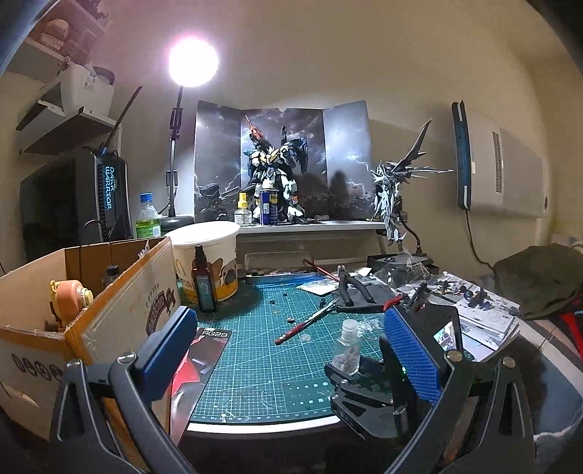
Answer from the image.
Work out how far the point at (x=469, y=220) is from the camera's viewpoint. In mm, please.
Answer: 842 millimeters
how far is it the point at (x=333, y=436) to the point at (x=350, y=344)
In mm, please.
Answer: 109 millimeters
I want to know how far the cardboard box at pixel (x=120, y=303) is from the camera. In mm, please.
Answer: 133 millimeters
